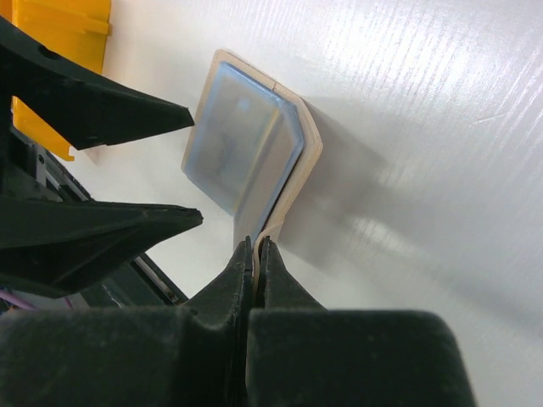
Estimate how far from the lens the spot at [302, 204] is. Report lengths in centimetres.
It's about 21.7 centimetres away.
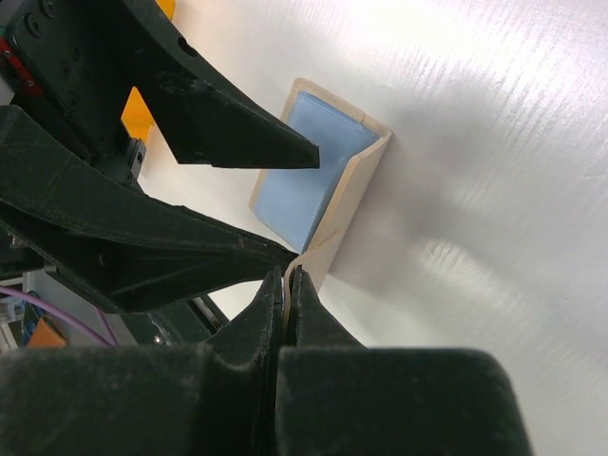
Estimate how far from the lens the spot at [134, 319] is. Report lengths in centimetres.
It's about 46.1 centimetres away.
